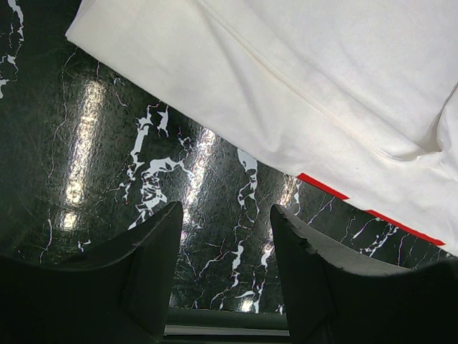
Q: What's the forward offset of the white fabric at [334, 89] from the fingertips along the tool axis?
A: 15.4 centimetres
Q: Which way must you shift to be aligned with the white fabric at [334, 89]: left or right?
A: Right
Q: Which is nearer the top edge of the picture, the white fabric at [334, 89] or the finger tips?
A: The white fabric at [334, 89]
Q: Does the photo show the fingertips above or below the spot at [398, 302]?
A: Above
